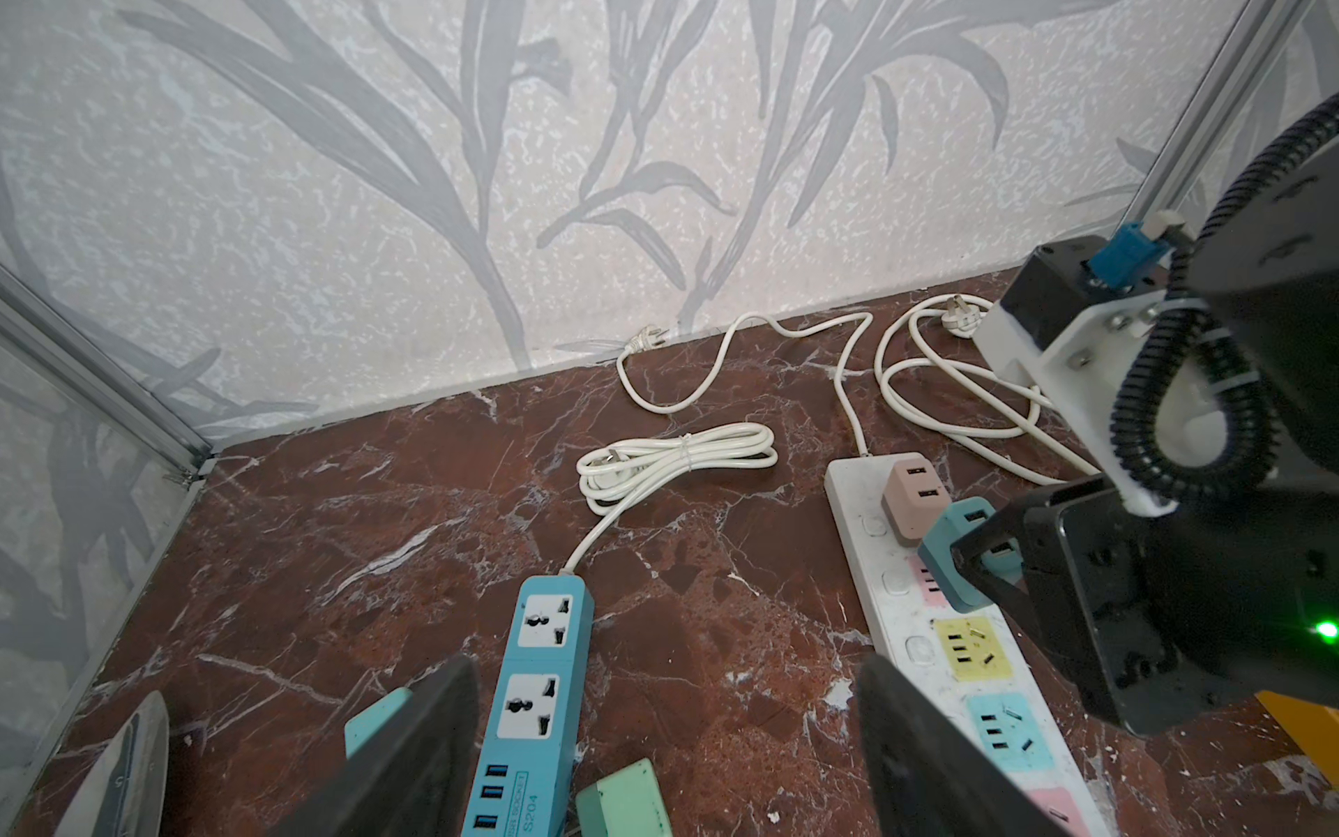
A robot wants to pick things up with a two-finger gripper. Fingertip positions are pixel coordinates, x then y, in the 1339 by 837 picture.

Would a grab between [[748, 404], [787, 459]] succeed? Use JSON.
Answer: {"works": false, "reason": "slips"}

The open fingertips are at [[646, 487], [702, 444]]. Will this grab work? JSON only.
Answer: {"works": false, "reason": "too_narrow"}

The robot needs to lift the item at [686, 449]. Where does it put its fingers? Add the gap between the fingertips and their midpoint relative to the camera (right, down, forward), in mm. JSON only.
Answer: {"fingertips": [[642, 436], [670, 511]], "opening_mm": 86, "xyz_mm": [-11, 47, 431]}

